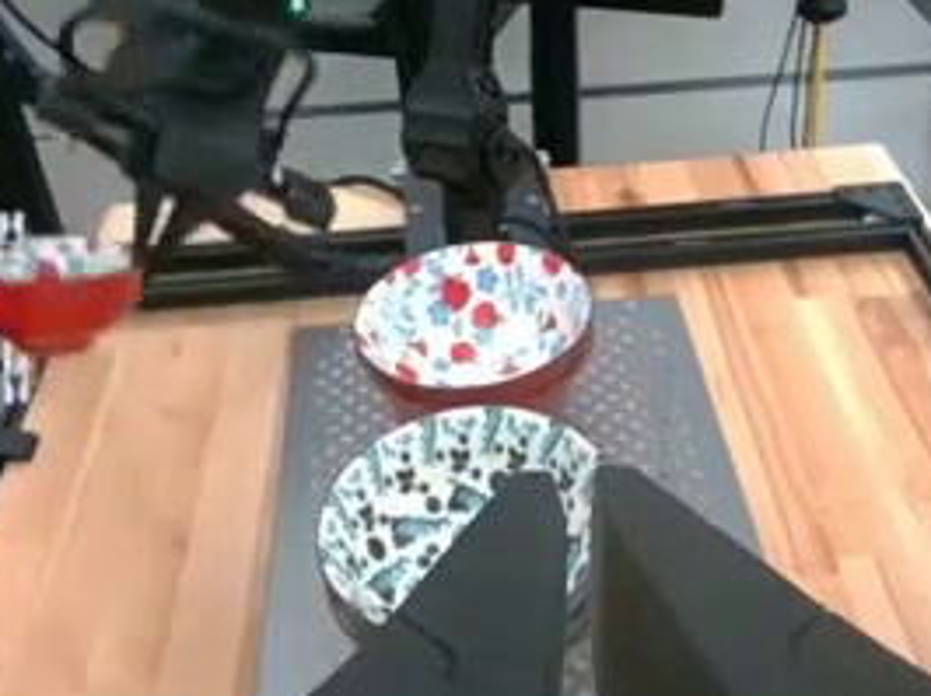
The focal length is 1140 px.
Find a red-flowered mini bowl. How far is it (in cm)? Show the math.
Pixel: (474, 313)
Edge pixels: (355, 323), (589, 323)
Size in the image = 589 - 355 = 234 px
Real size ≈ 12.0 cm
Depth = focal length · real size / size in the image = 1140 · 12.0 / 234 = 58.5 cm
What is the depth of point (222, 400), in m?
0.874
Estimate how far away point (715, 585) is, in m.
0.079
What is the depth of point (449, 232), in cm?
87.0
